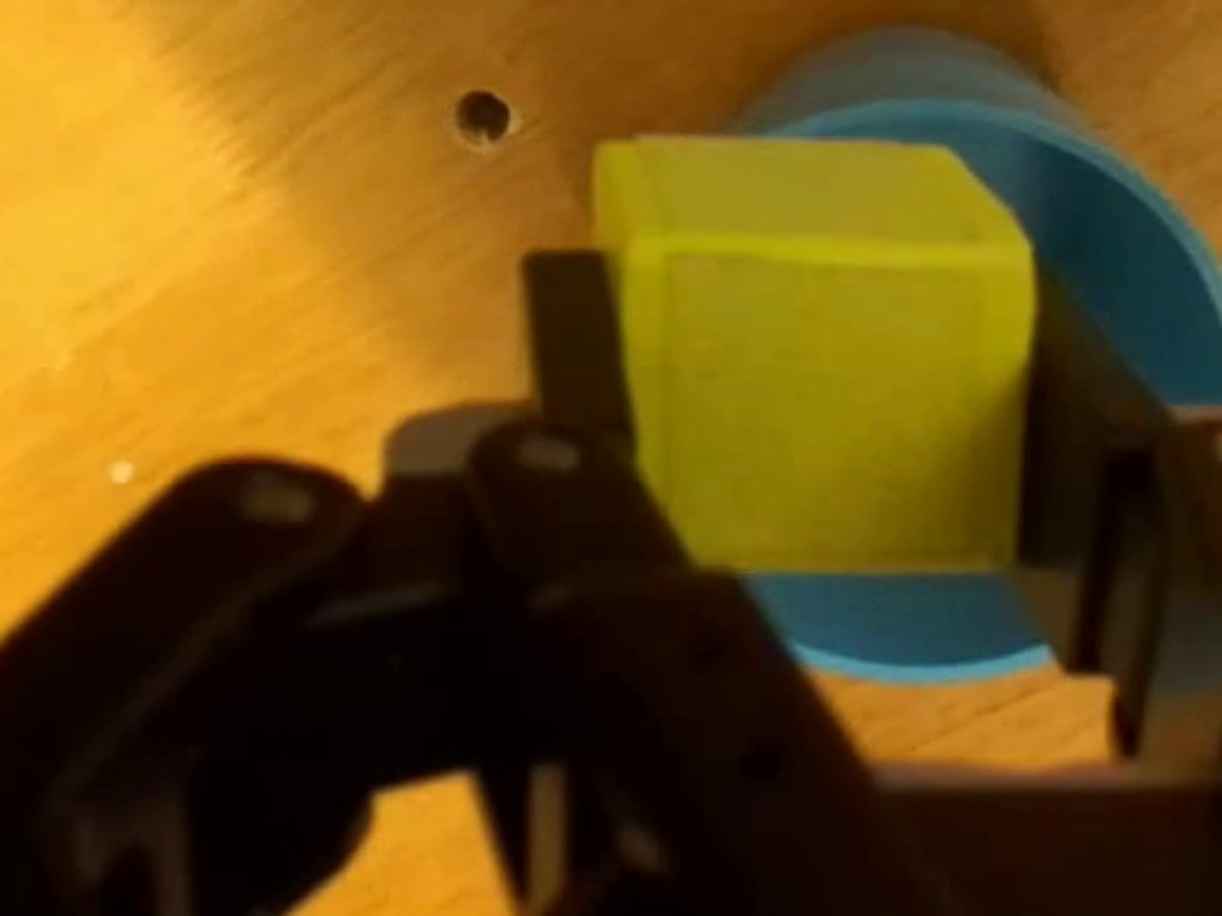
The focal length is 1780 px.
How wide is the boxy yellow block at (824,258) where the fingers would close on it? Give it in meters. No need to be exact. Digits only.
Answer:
0.03
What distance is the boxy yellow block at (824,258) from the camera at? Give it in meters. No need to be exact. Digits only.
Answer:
0.15
